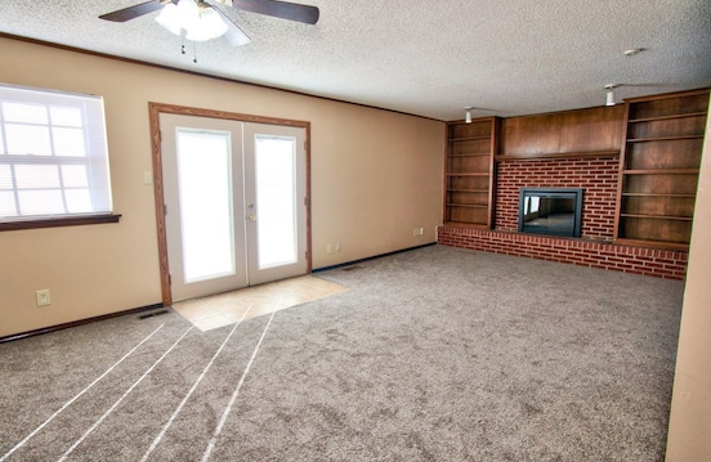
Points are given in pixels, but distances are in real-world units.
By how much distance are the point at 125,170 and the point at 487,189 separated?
5651 millimetres

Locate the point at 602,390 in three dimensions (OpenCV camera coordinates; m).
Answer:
(1.48, 0.96, 2.21)

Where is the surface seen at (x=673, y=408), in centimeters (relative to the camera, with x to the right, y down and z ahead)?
(120, 67, 140)

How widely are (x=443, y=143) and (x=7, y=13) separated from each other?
6.09 metres

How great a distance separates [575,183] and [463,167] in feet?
6.24

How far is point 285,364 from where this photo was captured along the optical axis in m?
2.44

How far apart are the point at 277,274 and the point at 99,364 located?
7.22 ft

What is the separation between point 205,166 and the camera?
12.1 ft

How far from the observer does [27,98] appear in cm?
264

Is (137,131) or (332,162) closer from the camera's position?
(137,131)

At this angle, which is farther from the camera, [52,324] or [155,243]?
[155,243]

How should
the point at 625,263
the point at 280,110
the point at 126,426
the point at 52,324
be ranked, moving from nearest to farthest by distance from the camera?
the point at 126,426
the point at 52,324
the point at 280,110
the point at 625,263

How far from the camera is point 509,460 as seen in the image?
1665 millimetres

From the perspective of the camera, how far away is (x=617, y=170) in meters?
5.19

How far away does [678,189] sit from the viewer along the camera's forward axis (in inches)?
188

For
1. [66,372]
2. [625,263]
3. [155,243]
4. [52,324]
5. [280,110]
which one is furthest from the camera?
[625,263]

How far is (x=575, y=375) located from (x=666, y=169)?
3.96 meters

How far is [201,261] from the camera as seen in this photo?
378 cm

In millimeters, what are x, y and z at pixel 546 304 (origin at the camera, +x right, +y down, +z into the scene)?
(1919, 734, 3661)

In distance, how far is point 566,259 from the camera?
17.9ft

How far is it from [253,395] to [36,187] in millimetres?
2443

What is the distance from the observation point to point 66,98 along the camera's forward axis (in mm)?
2810

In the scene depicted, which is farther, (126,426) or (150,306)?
(150,306)
